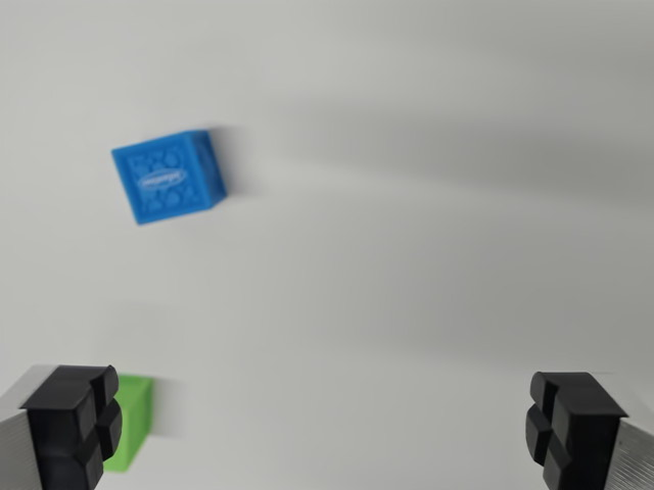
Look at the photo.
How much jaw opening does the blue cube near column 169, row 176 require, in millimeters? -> About 70 millimeters.
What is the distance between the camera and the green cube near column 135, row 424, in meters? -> 0.413 meters, roughly.
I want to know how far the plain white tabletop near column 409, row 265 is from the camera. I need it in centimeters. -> I'd estimate 41.5 centimeters.
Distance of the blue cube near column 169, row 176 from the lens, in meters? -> I'd estimate 0.352 meters.
